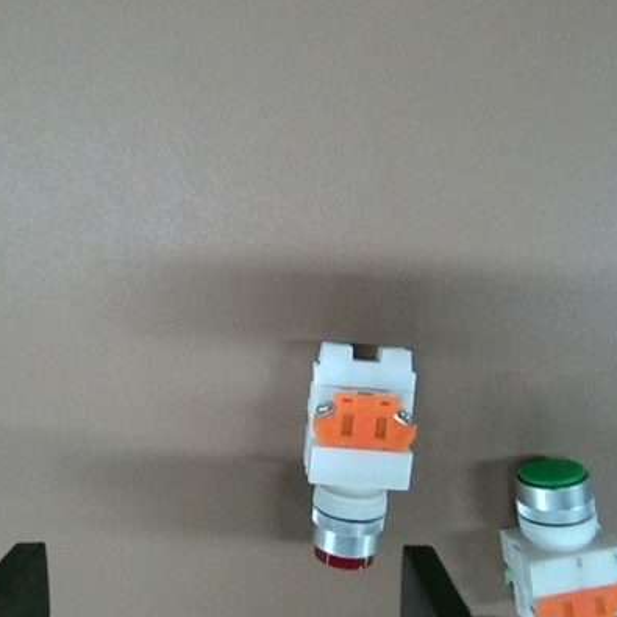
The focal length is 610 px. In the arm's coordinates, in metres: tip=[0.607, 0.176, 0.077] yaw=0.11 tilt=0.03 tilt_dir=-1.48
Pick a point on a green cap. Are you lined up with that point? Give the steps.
Green cap: at (553, 474)
Going straight down, the gripper lands at: (237, 478)
Offset right in the picture ≈ 0.122 m
Offset up in the picture ≈ 0.005 m
Picture right, in the arm's axes = (cos(yaw), sin(yaw)) = (cos(0.11), sin(0.11)) = (0.994, 0.110)
Picture up, in the arm's axes = (-sin(yaw), cos(yaw)) = (-0.110, 0.994)
Move = offset right × picture right + offset up × picture up = 0.122 × (0.994, 0.110) + 0.005 × (-0.110, 0.994) = (0.121, 0.018) m
Goal = tip + move = (0.607, 0.176) + (0.121, 0.018) = (0.728, 0.194) m
Distance to move = √(0.121² + 0.018²) = 0.122 m
Lined up (within 0.02 m)? 0.122 ≥ 0.02, so no
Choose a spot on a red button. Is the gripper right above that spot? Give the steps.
Red button: at (360, 453)
Going straight down, the gripper lands at: (237, 478)
Offset right in the picture ≈ 0.046 m
Offset up in the picture ≈ 0.018 m
Picture right, in the arm's axes = (cos(yaw), sin(yaw)) = (cos(0.11), sin(0.11)) = (0.994, 0.110)
Picture up, in the arm's axes = (-sin(yaw), cos(yaw)) = (-0.110, 0.994)
Move = offset right × picture right + offset up × picture up = 0.046 × (0.994, 0.110) + 0.018 × (-0.110, 0.994) = (0.044, 0.023) m
Goal = tip + move = (0.607, 0.176) + (0.044, 0.023) = (0.651, 0.199) m
Distance to move = √(0.044² + 0.023²) = 0.050 m
Lined up (within 0.02 m)? 0.050 ≥ 0.02, so no
